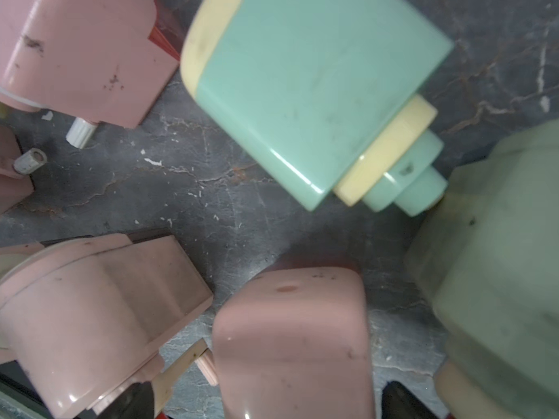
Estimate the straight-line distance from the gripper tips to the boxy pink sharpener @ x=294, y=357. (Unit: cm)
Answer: 2.3
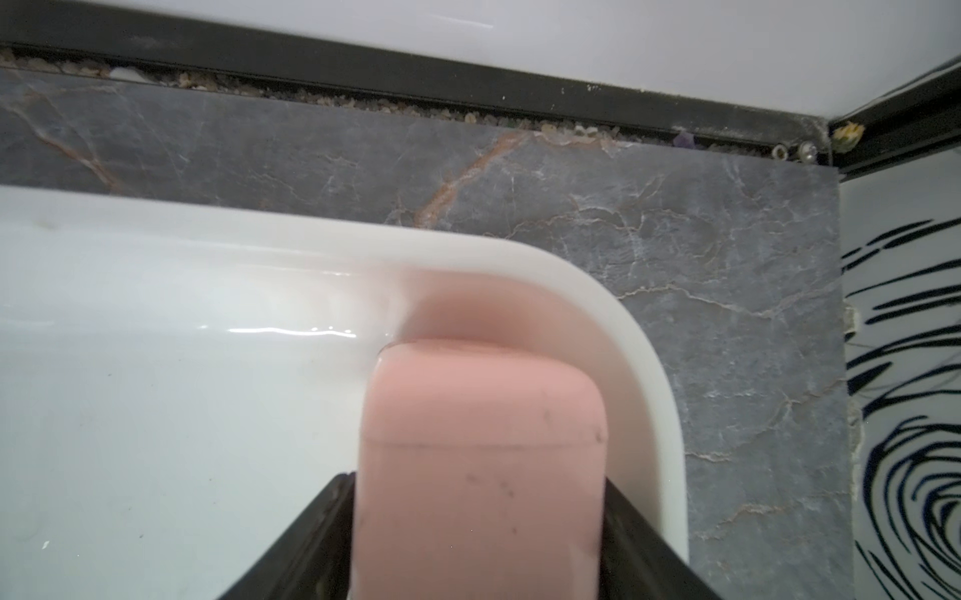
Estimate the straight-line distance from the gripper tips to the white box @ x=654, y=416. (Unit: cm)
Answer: 5.2
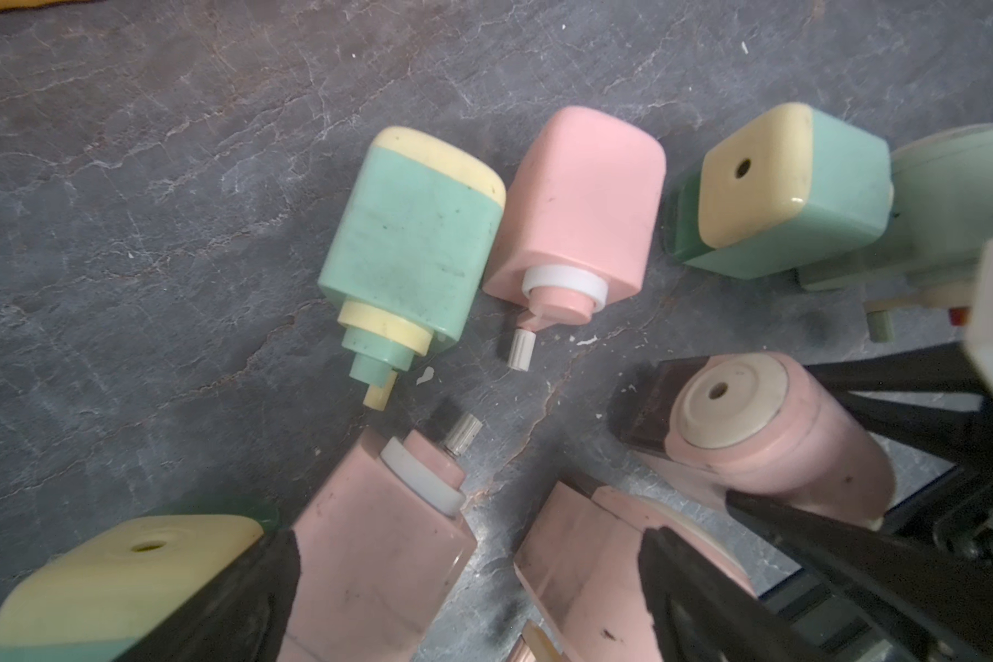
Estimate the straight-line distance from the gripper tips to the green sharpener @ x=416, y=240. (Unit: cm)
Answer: 8.8
